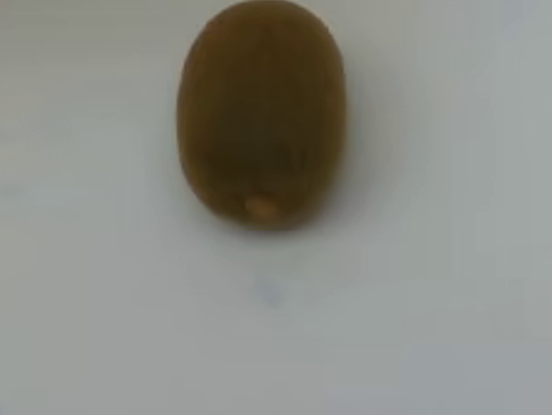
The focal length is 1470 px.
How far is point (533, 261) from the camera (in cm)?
43.8
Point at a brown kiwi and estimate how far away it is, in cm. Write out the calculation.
Pixel: (258, 111)
Opposite edges: (177, 115), (347, 115)
Span in pixels = 347 - 177 = 170 px
Physical span ≈ 5.2 cm
Distance from the camera = focal length * physical span / span in pixels = 1470 * 5.2 / 170 = 45.0 cm
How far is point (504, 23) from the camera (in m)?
0.50
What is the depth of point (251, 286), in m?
0.45
